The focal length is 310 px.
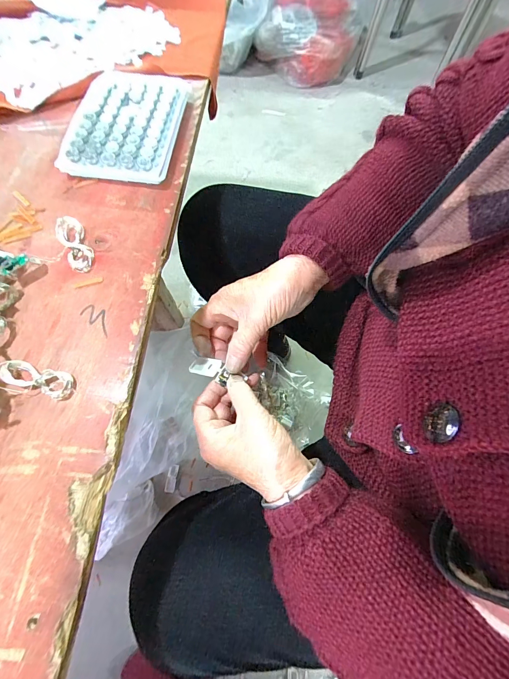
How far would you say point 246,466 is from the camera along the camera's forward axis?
0.767 feet

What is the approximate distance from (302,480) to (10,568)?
183 mm

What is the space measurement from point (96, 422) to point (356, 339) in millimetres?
227

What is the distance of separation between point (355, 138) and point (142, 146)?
1005 mm

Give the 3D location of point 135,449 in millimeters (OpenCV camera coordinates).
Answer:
(-234, 216, 605)

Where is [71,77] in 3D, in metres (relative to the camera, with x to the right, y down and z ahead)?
(-0.192, -0.275, 0.324)

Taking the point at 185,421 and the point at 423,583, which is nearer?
the point at 423,583

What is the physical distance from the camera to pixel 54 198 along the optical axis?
26.7 cm

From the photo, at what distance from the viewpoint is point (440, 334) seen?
0.177 metres

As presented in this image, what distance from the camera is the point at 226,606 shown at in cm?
22.9

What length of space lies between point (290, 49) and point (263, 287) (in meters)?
1.228

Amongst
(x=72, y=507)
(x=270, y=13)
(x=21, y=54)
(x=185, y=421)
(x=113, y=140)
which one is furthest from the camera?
(x=270, y=13)

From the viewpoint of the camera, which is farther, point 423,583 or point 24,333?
point 24,333

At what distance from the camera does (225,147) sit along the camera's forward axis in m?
1.017

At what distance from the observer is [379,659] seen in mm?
182

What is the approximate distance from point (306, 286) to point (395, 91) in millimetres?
1291

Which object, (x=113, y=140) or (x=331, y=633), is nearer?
(x=331, y=633)

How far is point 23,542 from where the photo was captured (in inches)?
7.09

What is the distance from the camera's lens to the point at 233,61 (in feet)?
3.570

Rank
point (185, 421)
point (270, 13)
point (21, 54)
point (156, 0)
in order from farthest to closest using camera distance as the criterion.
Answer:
point (270, 13) > point (185, 421) > point (156, 0) > point (21, 54)

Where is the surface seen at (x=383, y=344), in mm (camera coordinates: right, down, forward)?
(108, 4, 256)

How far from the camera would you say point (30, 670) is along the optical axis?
159mm

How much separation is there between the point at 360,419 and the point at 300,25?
1.353 m
